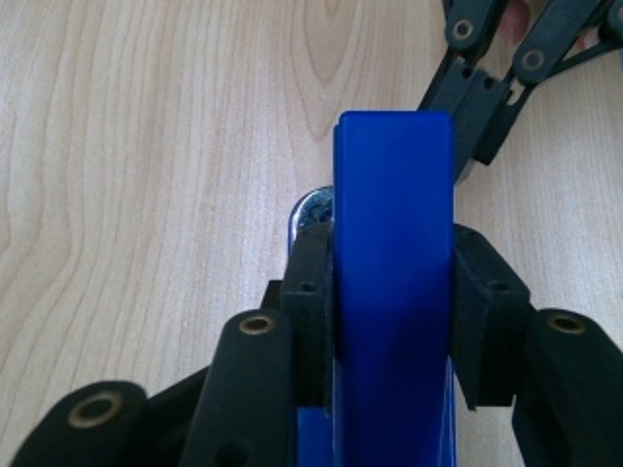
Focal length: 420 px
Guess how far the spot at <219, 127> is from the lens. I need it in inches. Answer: Its depth is about 7.1in.
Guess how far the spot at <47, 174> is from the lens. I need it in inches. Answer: Its depth is about 7.0in.
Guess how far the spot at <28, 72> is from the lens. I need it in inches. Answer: Its depth is about 7.6in.
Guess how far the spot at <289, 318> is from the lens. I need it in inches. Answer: Its depth is about 2.6in.
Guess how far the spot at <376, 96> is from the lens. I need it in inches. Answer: Its depth is about 7.1in.
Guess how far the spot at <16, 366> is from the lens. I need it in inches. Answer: Its depth is about 6.1in.
